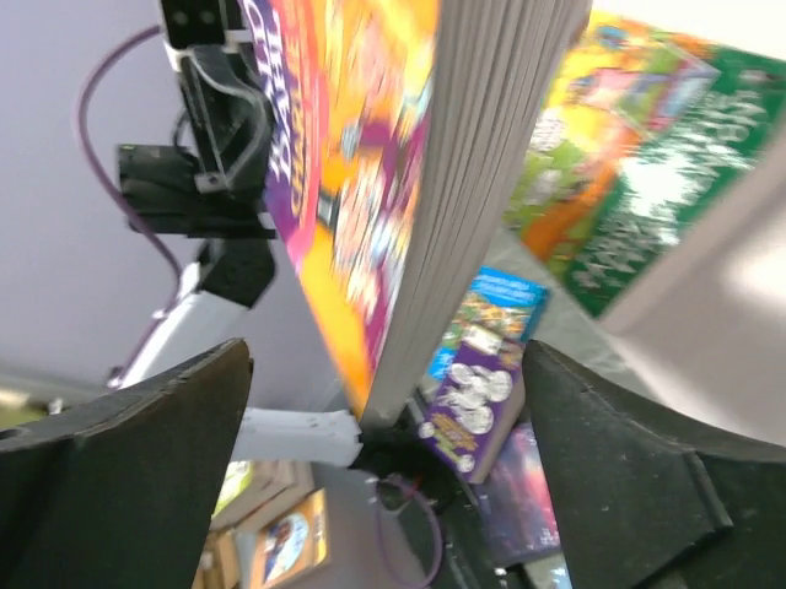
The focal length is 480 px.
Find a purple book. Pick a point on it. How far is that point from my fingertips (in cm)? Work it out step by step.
Where the fingertips would meet: at (385, 351), depth ≈ 14.9 cm
Purple book: at (473, 411), depth ≈ 67.9 cm
Ahead = object depth − fingertip depth = 67.9 − 14.9 = 53.0 cm
Right of the fingertips ≈ 10.5 cm
Down from the fingertips ≈ 15.0 cm
Distance = √(ahead² + right² + down²) = √(53.0² + 10.5² + 15.0²) = 56.1 cm
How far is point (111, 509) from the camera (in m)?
0.080
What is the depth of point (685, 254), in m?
0.222
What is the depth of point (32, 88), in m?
0.582
